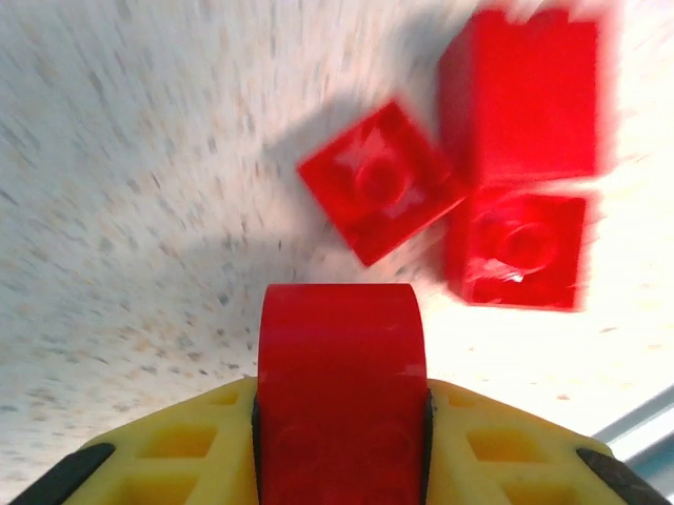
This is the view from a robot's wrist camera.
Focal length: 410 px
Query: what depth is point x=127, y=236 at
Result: 13 cm
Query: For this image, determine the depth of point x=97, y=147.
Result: 12 cm
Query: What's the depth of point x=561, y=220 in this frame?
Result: 10 cm
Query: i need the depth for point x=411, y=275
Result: 13 cm
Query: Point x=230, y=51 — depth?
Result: 12 cm
